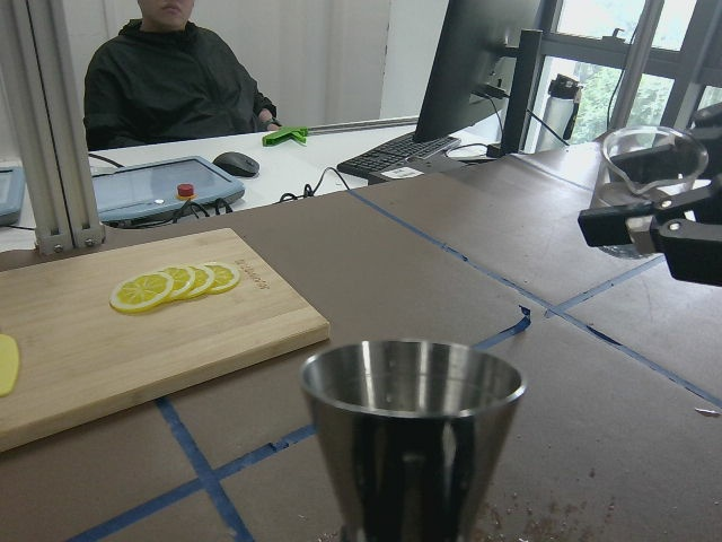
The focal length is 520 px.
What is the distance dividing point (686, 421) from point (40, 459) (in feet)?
1.632

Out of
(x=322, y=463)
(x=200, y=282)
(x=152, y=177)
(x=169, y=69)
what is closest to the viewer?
(x=322, y=463)

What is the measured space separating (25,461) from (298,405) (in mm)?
191

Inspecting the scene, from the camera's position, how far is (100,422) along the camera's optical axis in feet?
1.272

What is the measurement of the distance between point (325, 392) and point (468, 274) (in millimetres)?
500

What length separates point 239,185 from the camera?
1.016 metres

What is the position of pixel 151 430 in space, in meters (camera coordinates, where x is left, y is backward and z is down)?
(0.154, -0.385, 0.115)

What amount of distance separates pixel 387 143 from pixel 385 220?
27.67 inches

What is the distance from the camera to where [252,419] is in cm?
40.2

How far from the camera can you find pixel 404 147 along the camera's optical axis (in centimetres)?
136.5

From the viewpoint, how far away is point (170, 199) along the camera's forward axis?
939mm

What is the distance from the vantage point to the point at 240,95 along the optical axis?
64.95 inches

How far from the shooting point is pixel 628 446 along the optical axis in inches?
16.05

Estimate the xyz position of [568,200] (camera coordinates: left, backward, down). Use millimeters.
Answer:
(-345, -878, -123)

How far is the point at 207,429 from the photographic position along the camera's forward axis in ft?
1.279

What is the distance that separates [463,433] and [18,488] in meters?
0.336

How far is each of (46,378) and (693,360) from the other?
576mm

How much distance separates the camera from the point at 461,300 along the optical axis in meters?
0.578

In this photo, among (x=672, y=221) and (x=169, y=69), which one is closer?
(x=672, y=221)

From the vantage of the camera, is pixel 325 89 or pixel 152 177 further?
pixel 325 89

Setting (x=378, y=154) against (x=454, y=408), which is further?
(x=378, y=154)

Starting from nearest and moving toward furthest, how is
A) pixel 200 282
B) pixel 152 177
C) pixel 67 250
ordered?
pixel 200 282
pixel 67 250
pixel 152 177

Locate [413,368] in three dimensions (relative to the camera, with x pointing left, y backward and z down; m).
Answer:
(-0.017, -0.169, 0.031)
